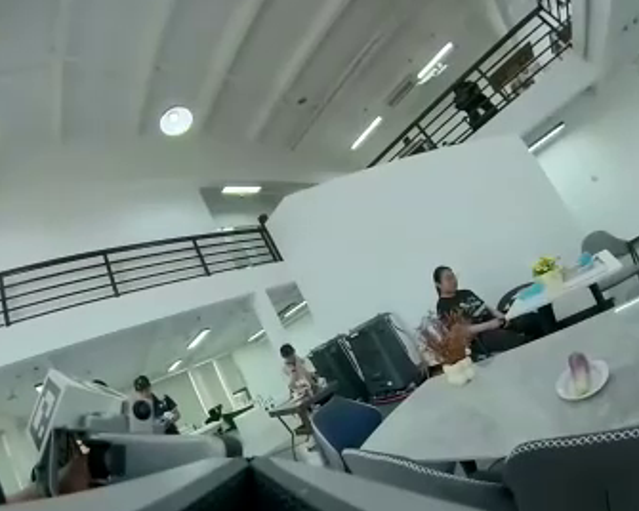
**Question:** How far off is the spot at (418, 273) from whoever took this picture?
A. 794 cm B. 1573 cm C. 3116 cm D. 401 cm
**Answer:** D.

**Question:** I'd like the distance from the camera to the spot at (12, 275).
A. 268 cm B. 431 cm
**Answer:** A.

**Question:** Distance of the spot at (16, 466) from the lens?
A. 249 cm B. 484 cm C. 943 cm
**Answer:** A.

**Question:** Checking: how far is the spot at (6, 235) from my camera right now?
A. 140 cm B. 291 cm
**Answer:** B.

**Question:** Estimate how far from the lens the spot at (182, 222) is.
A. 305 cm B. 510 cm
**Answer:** B.

